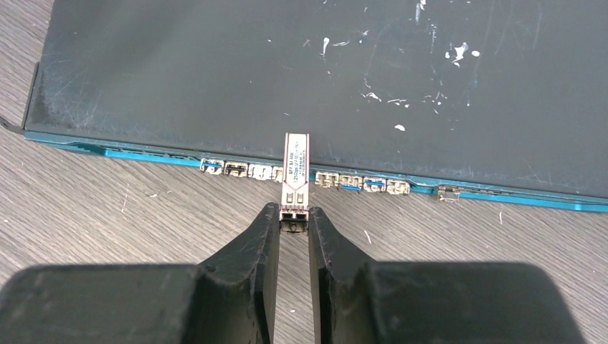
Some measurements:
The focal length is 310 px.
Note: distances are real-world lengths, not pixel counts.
**Could you work out the distance between point x=81, y=140 and point x=110, y=15?**
7.7 cm.

**What's the camera depth reading for point x=502, y=26?**
18.8 cm.

**From where this photo was taken, how far away is point x=530, y=74?**
18.4 cm.

**Which is closer: point x=252, y=35, point x=290, y=193?**
Point x=290, y=193.

**how far away is point x=110, y=15 from the camera in this shot**
18.2 cm.

